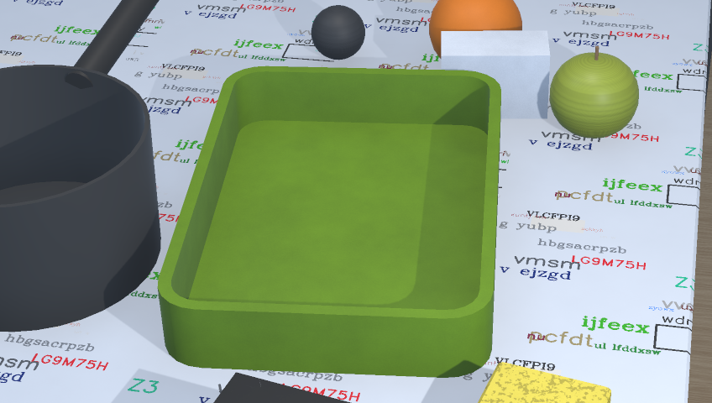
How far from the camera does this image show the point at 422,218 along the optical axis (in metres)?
1.037

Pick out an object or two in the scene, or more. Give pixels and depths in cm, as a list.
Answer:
- ball (337, 32): 119.7 cm
- tray (340, 225): 103.4 cm

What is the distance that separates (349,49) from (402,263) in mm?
265

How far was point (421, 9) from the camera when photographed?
50.88 inches

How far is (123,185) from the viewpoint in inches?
37.06

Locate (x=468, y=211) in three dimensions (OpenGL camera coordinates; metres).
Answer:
(0.076, -0.007, -1.043)

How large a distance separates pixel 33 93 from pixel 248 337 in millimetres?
261

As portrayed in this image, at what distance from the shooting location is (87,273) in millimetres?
948

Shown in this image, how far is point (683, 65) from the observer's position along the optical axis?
120.1cm

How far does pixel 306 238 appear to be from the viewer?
3.356 ft

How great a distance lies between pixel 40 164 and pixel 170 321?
22.2cm

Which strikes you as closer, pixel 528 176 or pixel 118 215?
pixel 118 215

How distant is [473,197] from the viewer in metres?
1.056

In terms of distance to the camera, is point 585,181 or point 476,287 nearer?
point 476,287

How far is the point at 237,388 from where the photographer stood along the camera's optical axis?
2.723 feet

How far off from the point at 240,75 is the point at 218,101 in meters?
0.037

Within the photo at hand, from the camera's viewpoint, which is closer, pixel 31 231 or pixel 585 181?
pixel 31 231

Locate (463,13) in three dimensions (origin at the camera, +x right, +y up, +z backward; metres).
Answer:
(0.081, 0.142, -1.160)
